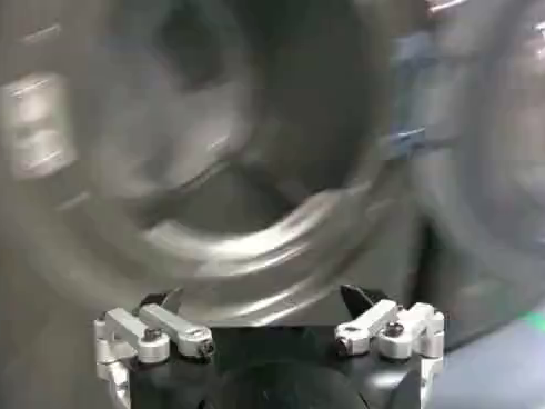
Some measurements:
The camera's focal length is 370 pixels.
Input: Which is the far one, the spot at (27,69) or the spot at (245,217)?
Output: the spot at (245,217)
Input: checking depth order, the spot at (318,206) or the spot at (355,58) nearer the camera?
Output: the spot at (355,58)
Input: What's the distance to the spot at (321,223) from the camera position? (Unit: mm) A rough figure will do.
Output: about 556 mm
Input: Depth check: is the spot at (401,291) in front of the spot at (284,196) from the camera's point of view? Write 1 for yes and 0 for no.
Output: 0
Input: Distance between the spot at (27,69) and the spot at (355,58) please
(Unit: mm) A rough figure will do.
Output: about 374 mm
